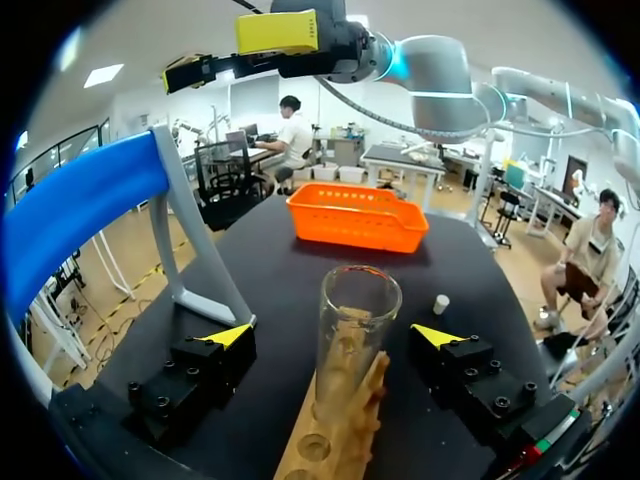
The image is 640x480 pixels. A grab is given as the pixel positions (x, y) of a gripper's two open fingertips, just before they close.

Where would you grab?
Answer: [[427, 303], [449, 314]]

